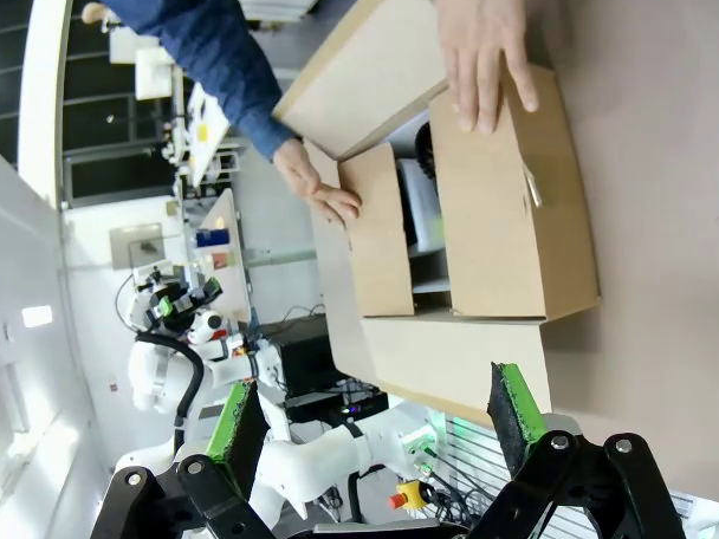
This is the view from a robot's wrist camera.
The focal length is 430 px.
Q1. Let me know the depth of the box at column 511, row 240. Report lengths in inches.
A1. roughly 14.7 inches

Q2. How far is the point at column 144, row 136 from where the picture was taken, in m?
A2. roughly 4.562 meters

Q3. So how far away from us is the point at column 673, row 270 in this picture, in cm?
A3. roughly 31.9 centimeters

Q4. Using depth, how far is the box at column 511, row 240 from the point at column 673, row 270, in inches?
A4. roughly 6.3 inches

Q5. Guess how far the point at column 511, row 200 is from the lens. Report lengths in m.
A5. roughly 0.366 meters

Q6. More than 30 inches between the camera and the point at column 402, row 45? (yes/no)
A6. no

